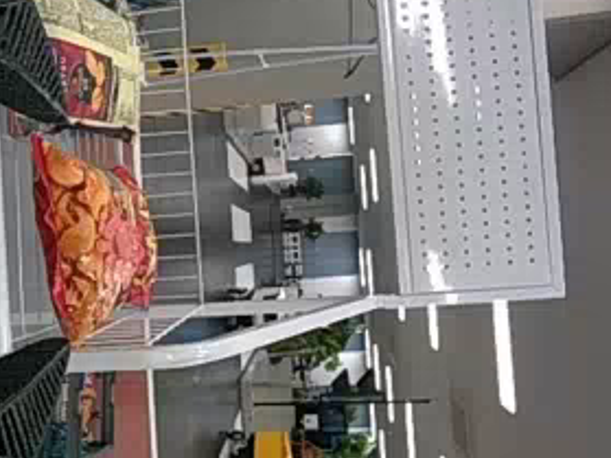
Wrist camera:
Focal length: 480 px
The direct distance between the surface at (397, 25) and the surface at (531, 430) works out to three hundred ninety centimetres.
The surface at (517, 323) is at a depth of three hundred eighty-eight centimetres.
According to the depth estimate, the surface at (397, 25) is sixty centimetres from the camera.
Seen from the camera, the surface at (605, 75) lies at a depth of two hundred fifty-seven centimetres.
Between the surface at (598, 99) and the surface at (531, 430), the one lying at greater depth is the surface at (531, 430).
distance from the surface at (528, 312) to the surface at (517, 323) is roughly twenty-two centimetres
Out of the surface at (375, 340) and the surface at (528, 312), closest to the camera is the surface at (528, 312).
